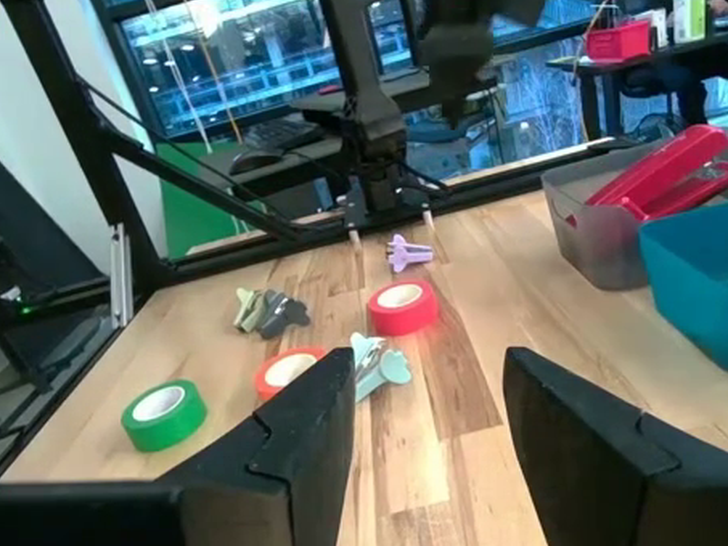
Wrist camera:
the point at column 212, row 349 / the point at column 68, row 455 distance (mm): 162
the point at column 129, row 57 distance from lens (mm): 3567
farther one between the point at column 151, row 403 and the point at column 335, row 259: point at column 335, row 259
closest between the point at column 262, row 386 and the point at column 320, row 432: point at column 320, row 432
the point at column 212, row 349 distance to camera (mm): 556
distance the point at column 320, row 432 to the point at column 151, row 403 (mm): 407
depth reading for the point at column 68, row 455 (mm): 441
